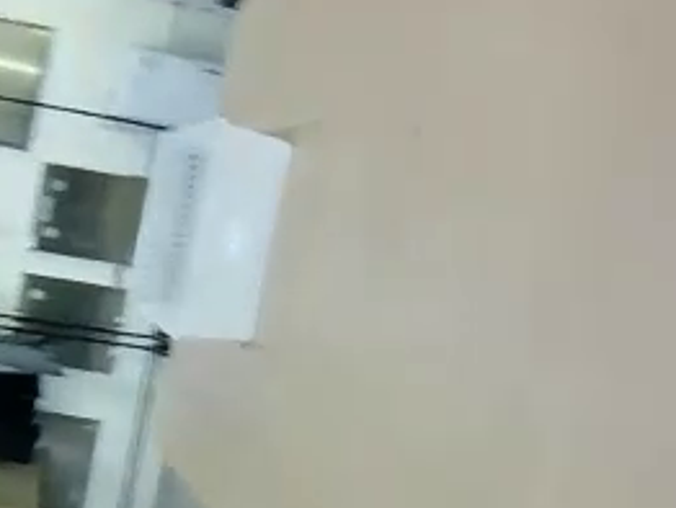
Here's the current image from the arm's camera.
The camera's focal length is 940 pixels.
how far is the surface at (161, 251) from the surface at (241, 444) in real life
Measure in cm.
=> ~31.8 centimetres
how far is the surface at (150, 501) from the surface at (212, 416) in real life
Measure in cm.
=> ~355.6 centimetres
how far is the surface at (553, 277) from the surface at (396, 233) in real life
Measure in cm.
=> ~19.1 centimetres
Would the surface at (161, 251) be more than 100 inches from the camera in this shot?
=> No
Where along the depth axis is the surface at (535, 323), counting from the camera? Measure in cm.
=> 46.9 centimetres or so.
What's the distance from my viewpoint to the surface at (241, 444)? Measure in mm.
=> Looks like 847 millimetres.
